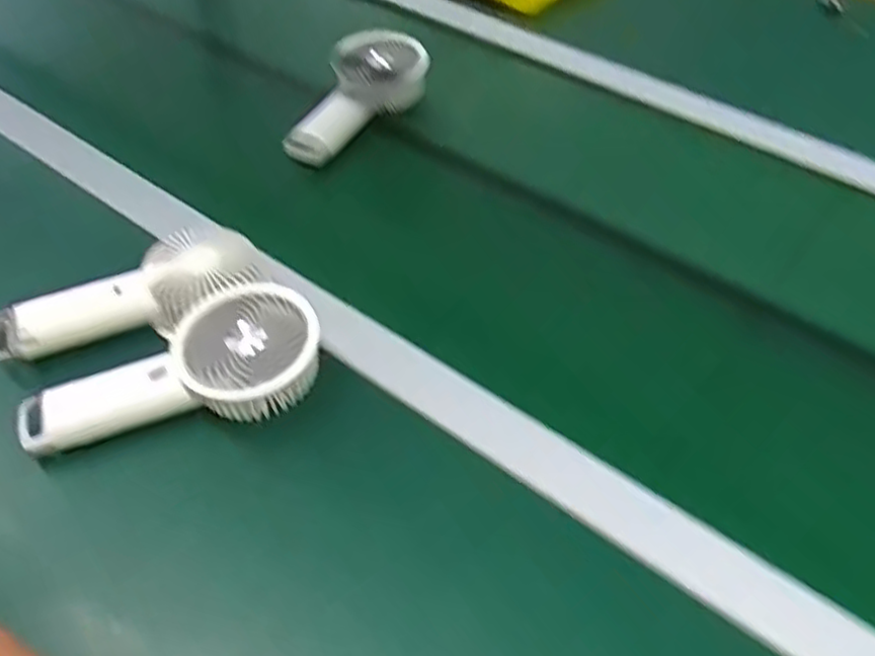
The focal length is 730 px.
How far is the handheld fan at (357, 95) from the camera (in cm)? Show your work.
Endpoints: (282, 146), (426, 50)
Actual span: about 17.1 cm
Span in pixels = sqrt((426 - 282)^2 + (146 - 50)^2) = 173 px
Depth = focal length * actual span / span in pixels = 730 * 17.1 / 173 = 72.2 cm
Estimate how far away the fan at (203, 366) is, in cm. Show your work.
Endpoints: (18, 406), (318, 357)
Actual span: about 19.0 cm
Span in pixels = sqrt((318 - 18)^2 + (406 - 357)^2) = 304 px
Depth = focal length * actual span / span in pixels = 730 * 19.0 / 304 = 45.6 cm
